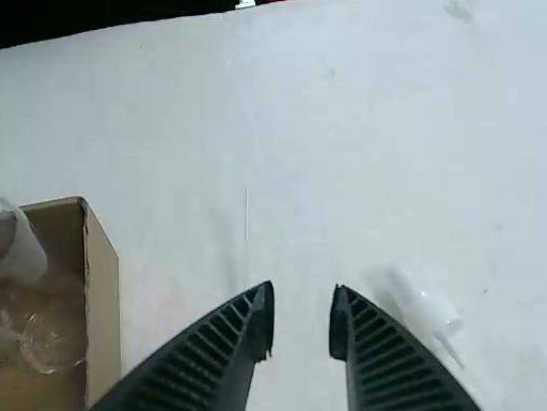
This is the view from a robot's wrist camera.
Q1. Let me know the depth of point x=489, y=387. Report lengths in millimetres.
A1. The camera sees point x=489, y=387 at a depth of 226 millimetres.

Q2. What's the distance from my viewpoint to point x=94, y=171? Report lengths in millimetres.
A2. The z-distance from the camera to point x=94, y=171 is 330 millimetres.

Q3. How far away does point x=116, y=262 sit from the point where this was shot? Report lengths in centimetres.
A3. In camera coordinates, point x=116, y=262 has a depth of 26.5 centimetres.

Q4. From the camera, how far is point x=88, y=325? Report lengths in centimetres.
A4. Relative to the camera, point x=88, y=325 sits at a depth of 19.5 centimetres.

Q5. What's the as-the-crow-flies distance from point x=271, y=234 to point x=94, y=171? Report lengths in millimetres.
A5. From point x=271, y=234 to point x=94, y=171 it is 131 millimetres.

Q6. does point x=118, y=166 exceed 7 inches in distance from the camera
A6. Yes.

